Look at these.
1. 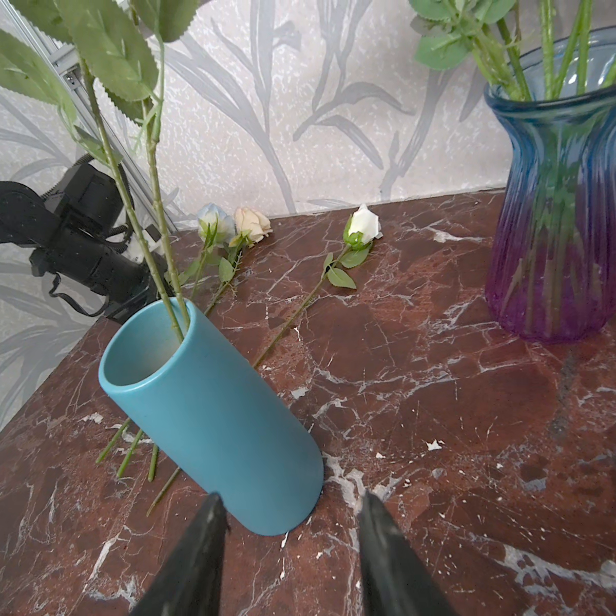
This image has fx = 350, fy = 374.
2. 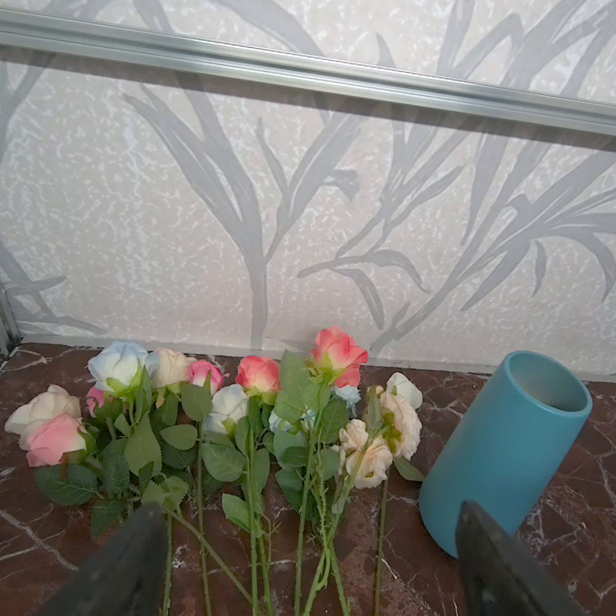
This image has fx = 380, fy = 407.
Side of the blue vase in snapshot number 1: left.
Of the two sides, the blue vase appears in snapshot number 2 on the right.
